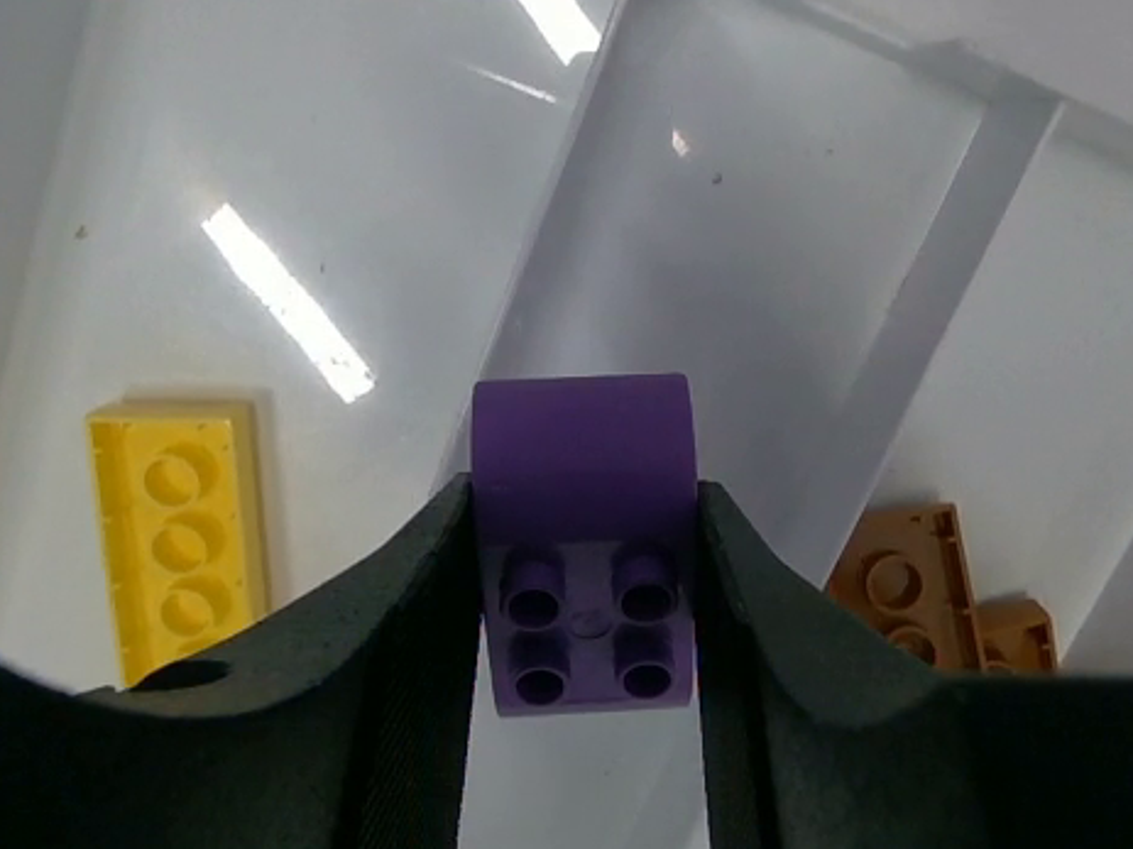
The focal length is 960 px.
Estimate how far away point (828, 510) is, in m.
0.215
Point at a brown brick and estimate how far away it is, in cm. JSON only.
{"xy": [940, 581], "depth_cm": 21.3}
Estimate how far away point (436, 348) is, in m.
0.209
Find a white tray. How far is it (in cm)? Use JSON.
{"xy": [50, 155], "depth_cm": 19.2}
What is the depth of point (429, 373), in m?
0.211
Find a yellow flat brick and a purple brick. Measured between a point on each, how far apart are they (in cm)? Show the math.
Yellow flat brick: pixel (177, 534), depth ~ 21.2 cm
Purple brick: pixel (581, 554), depth ~ 13.5 cm
Difference across the image ~ 9.4 cm
Depth difference = 21.2 - 13.5 = 7.7 cm
Total distance = sqrt(difference across the image**2 + depth difference**2) = sqrt(9.4**2 + 7.7**2) = 12.2 cm
